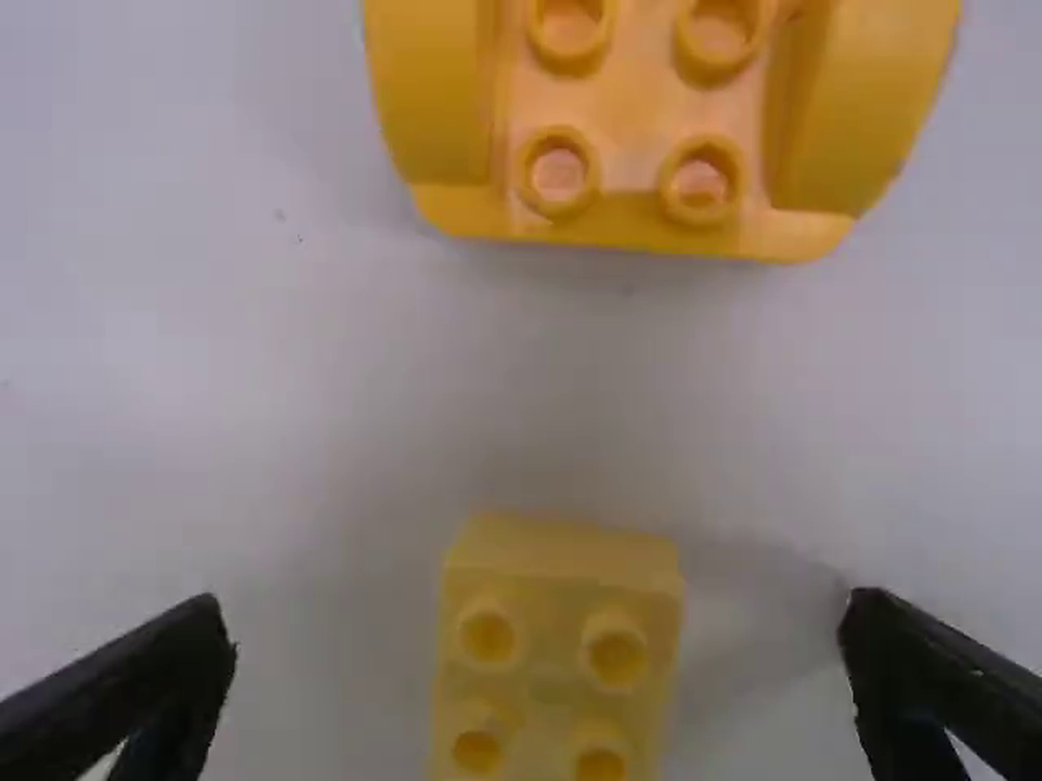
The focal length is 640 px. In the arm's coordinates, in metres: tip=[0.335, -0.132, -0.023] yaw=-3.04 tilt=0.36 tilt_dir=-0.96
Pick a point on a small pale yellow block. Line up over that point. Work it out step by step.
Small pale yellow block: pixel (554, 653)
Where the gripper would land: (538, 627)
Gap right in the picture ≈ 0.004 m
Gap up in the picture ≈ 0.004 m
Picture right, in the arm's axes = (cos(yaw), sin(yaw)) = (cos(-3.04), sin(-3.04)) = (-0.995, -0.101)
Picture up, in the arm's axes = (-sin(yaw), cos(yaw)) = (0.101, -0.995)
Move = gap right · picture right + gap up · picture up = 0.004 · (-0.995, -0.101) + 0.004 · (0.101, -0.995) = (-0.004, -0.004) m
New position = tip + move = (0.335, -0.132) + (-0.004, -0.004) = (0.331, -0.136) m
Distance to move = √((-0.004)² + (-0.004)²) = 0.006 m
Already lined up (within 0.02 m)? 0.006 < 0.02, so yes
